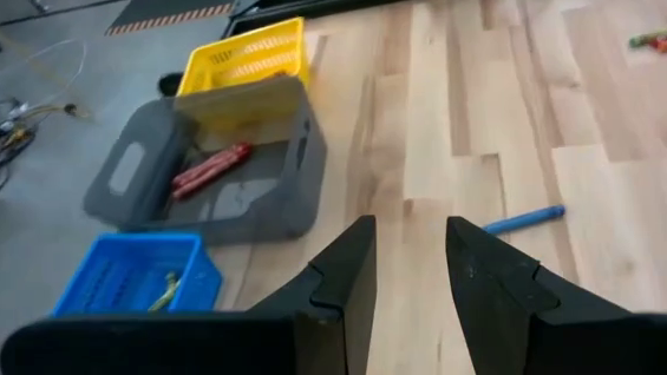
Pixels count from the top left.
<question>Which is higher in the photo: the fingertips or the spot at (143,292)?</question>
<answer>The fingertips are higher in the photo.</answer>
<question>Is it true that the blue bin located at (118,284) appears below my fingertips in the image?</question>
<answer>Yes.</answer>
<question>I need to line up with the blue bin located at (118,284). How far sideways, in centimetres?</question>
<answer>Estimate: 24.5 cm left.</answer>
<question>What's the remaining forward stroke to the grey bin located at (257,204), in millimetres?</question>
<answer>167 mm.</answer>
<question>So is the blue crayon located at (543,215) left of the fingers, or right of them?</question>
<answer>The blue crayon located at (543,215)? right.</answer>
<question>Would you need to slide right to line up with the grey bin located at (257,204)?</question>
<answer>No.</answer>
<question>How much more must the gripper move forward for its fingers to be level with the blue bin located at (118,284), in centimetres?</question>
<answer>About 18.7 cm.</answer>
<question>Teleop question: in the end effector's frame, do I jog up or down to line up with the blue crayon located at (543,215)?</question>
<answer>To aim directly at the blue crayon located at (543,215), the end effector must shift, in its own frame, down.</answer>
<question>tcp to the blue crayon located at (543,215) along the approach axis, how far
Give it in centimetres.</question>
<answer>The blue crayon located at (543,215) is 17.2 cm ahead.</answer>
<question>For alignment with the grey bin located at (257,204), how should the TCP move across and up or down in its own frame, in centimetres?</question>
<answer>The in-plane displacement from the gripper axis to the grey bin located at (257,204) amounts to 10.2 cm left and 7.1 cm down.</answer>
